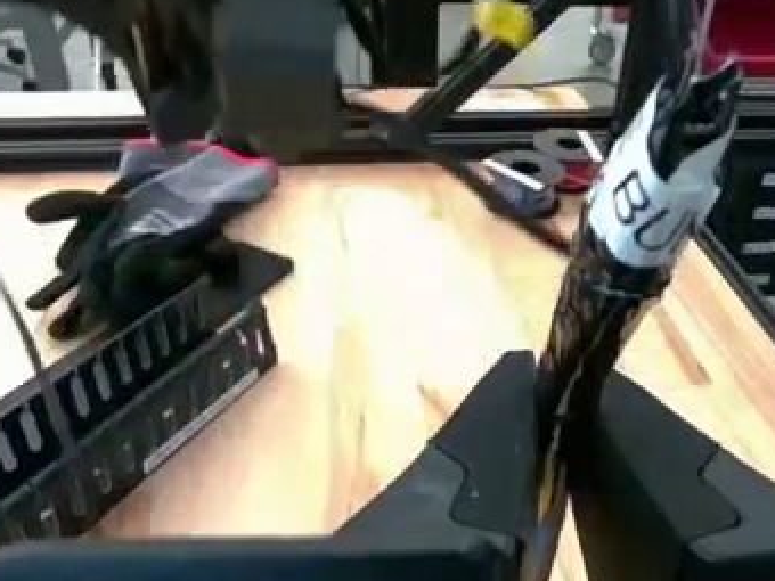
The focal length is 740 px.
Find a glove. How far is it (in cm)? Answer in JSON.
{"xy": [147, 244], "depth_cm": 47.5}
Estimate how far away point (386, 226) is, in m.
0.60
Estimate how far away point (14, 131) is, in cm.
67.1
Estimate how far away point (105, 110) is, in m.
0.73
